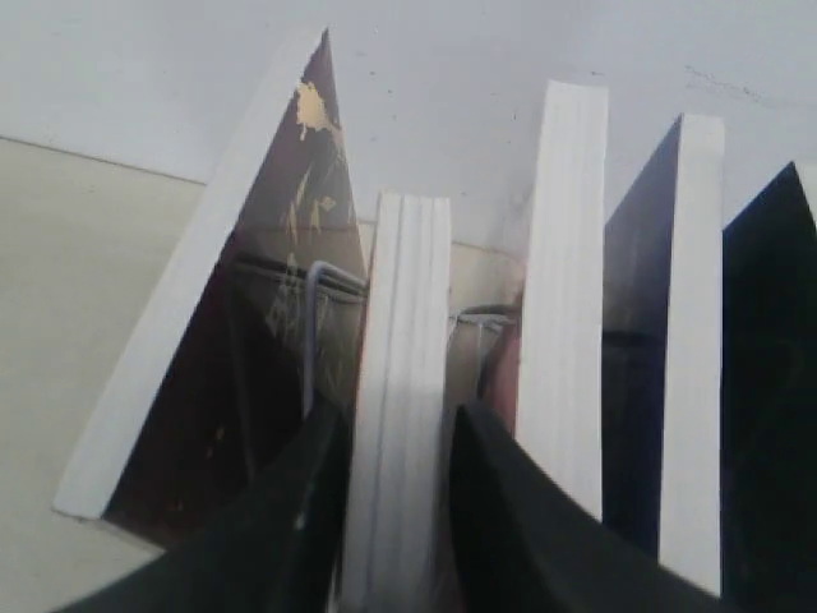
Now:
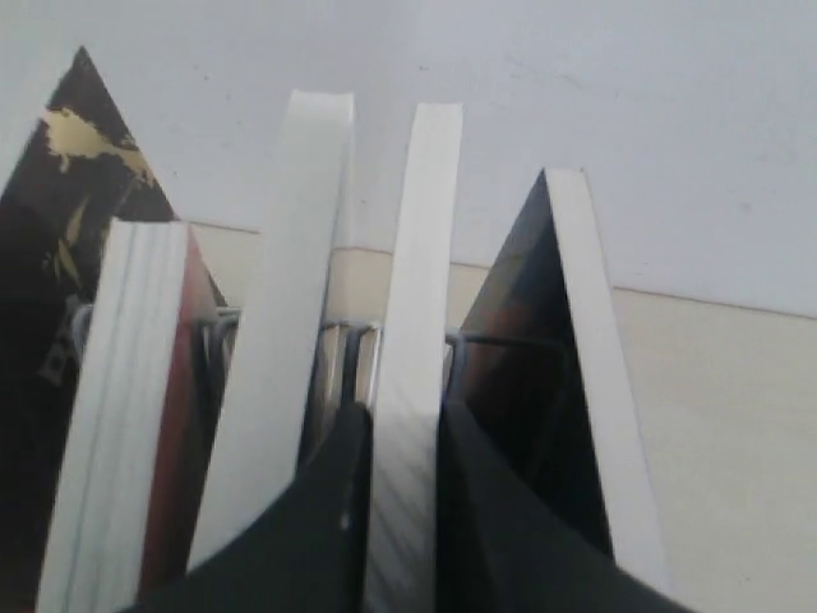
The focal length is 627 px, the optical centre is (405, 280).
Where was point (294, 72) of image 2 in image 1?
[464, 70]
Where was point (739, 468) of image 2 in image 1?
out of view
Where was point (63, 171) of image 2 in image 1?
[301, 139]
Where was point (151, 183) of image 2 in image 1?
[343, 161]
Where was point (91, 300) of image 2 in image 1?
[300, 262]
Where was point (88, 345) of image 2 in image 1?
[363, 290]
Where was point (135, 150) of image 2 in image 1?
[339, 129]
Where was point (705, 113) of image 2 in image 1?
out of view
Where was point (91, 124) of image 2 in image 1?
[321, 100]
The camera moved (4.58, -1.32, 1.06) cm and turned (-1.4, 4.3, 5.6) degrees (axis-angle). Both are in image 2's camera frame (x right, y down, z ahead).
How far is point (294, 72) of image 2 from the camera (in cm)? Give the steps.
Same point in image 1: (464, 70)
Lens distortion: small
With the camera's turn undone = (464, 70) rotated by (1.4, -4.3, -5.6) degrees = (396, 51)
Parallax in x = 396 - 294 = 102 px
Pixels from centre = 396 - 405 = -9 px
Depth = (focal length × move right - pixels from centre × move ahead) / parallax = (627 × 4.58 - (-9) × 1.06) / 102 = (2871.66 - (-9.54)) / 102 = 2881.2 / 102 = 28.2 cm
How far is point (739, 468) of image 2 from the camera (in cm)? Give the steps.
Same point in image 1: out of view, so can't triangulate
Depth by eye ≈ 33.7 cm
